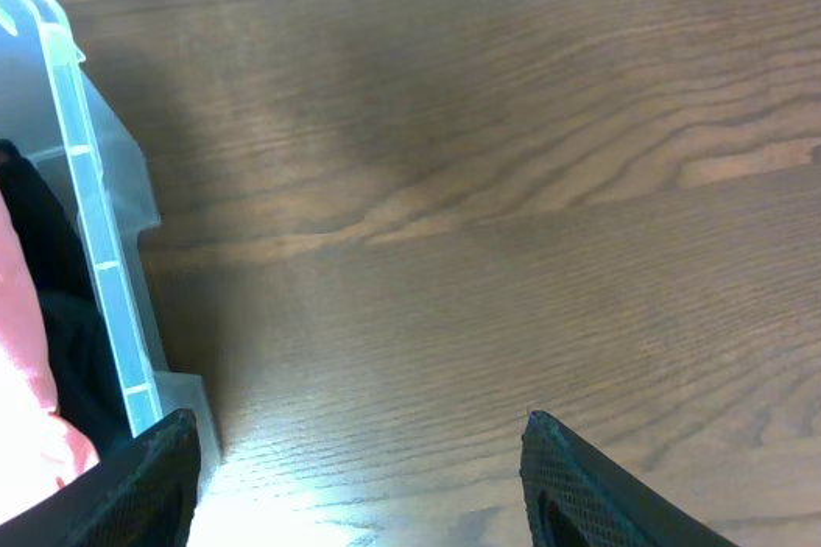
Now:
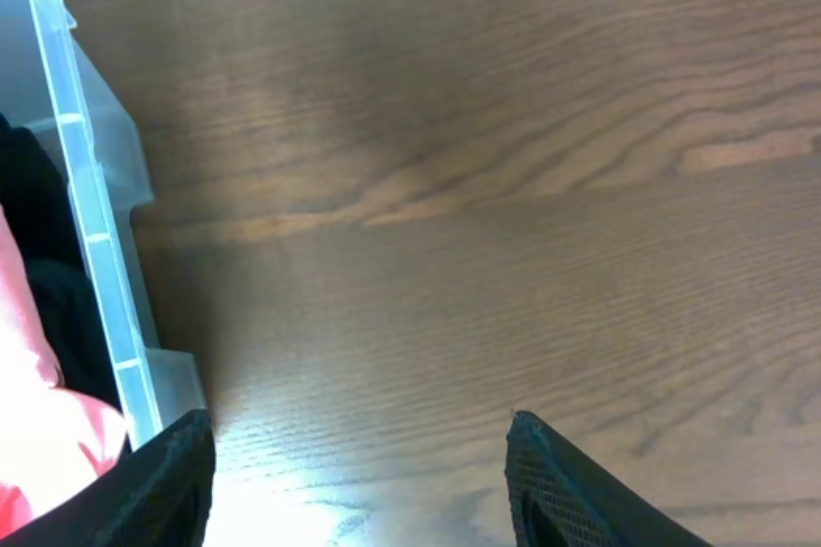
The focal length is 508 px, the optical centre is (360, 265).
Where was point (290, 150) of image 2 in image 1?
[294, 172]
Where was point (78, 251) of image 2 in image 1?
[88, 280]
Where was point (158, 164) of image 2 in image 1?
[164, 188]
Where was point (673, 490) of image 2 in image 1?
[684, 504]
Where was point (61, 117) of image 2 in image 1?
[71, 148]
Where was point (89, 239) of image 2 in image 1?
[98, 267]
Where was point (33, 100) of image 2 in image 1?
[44, 131]
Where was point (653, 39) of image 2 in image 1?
[649, 56]
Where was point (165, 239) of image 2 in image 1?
[173, 261]
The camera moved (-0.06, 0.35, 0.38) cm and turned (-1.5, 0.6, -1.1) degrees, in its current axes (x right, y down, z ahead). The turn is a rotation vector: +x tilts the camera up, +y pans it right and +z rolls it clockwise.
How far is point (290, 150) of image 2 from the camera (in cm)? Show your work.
Same point in image 1: (294, 172)
Lens distortion: small
Corrected for the turn = (294, 172) rotated by (1.5, -0.6, 1.1) degrees = (290, 157)
Shift in y = 157 - 150 = 7 px, too small to triangulate
Depth ≈ 34.3 cm
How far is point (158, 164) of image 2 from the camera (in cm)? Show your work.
Same point in image 1: (164, 188)
Lens distortion: small
Corrected for the turn = (164, 188) rotated by (1.5, -0.6, 1.1) degrees = (159, 170)
Shift in y = 170 - 164 = 6 px, too small to triangulate
Depth ≈ 33.8 cm
